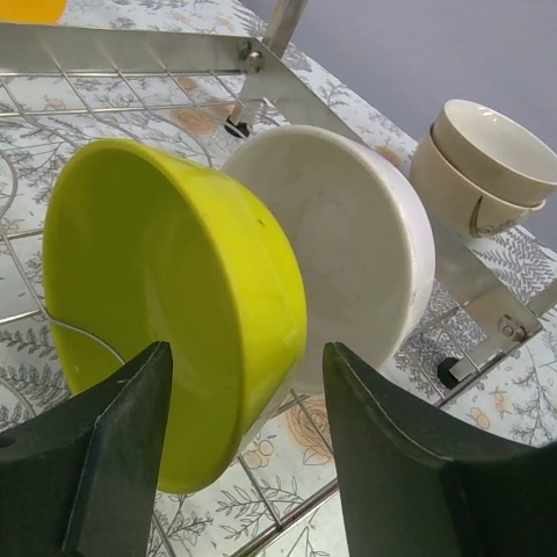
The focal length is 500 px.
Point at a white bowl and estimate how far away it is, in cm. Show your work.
Position in the image: (341, 200)
Edge pixels: (302, 125), (381, 366)
Span in the image = sqrt((381 - 302)**2 + (366 - 125)**2) = 254 px
Actual span ~ 9.4 cm
Depth = focal length * actual span / span in the image = 500 * 9.4 / 254 = 18.5 cm
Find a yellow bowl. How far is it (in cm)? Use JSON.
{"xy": [170, 267], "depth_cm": 18.8}
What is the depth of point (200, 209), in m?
0.122
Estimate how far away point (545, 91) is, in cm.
51.2
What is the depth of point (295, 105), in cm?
35.7
